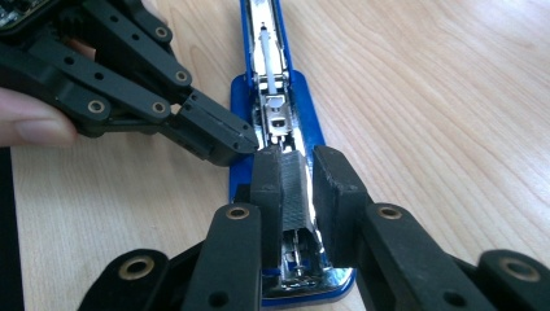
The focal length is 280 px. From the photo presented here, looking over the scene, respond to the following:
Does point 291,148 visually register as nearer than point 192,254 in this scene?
No

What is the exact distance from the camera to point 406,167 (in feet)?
0.532

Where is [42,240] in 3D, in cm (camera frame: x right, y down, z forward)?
(-11.9, 4.4, 14.3)

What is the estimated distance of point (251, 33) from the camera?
170 mm

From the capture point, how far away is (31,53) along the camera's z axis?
9.4 cm

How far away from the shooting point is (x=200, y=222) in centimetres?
14.7

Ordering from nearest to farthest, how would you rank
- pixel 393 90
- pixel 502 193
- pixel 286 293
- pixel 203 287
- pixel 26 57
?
pixel 203 287
pixel 26 57
pixel 286 293
pixel 502 193
pixel 393 90

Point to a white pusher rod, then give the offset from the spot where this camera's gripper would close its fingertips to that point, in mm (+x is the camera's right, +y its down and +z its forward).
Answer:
(265,44), offset (-14, -70, 49)

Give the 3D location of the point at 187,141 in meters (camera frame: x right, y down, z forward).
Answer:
(-0.038, -0.006, 0.125)

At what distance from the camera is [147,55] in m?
0.118

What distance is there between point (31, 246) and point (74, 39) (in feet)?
0.346

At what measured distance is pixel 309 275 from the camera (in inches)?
4.65

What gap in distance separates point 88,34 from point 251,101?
79 mm

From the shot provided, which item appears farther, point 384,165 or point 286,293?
point 384,165

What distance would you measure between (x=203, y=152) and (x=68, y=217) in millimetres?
87

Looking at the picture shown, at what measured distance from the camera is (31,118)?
3.75 inches

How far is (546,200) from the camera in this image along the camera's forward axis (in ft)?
0.502

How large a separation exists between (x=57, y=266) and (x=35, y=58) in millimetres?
102
